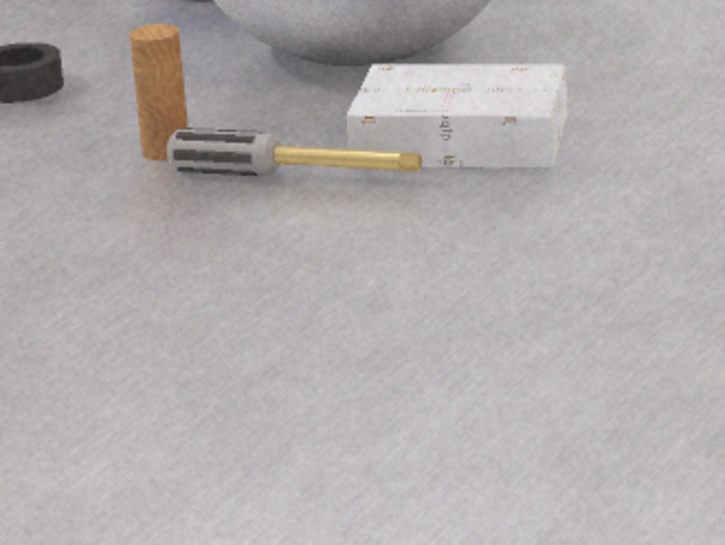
camera to the cylinder at 159,86 distance pls
Answer in cm. No need to be exact. Use a full sentence. The cylinder at 159,86 is at a depth of 113 centimeters.
Give the 3D distance separating the cylinder at 159,86 and the screwdriver at 269,154. Answer in cm. No need to be exact. Use a full sentence. As the crow flies, the cylinder at 159,86 to the screwdriver at 269,154 is 7 centimeters.
The spot at pixel 306,302 is how far from the camera, in cm? No need to be exact. Use a full sentence. The range from the camera to the spot at pixel 306,302 is 98 centimeters.
Tell me the distance from the camera to the screwdriver at 269,154. Answer in cm. No need to be exact. Use a full sentence. The screwdriver at 269,154 is at a depth of 110 centimeters.
If you measured straight from the spot at pixel 682,161 to the spot at pixel 453,91 with a ruler, what would you get, in cm? No need to be exact. Use a full sentence. The 3D distance between the spot at pixel 682,161 and the spot at pixel 453,91 comes to 12 centimeters.
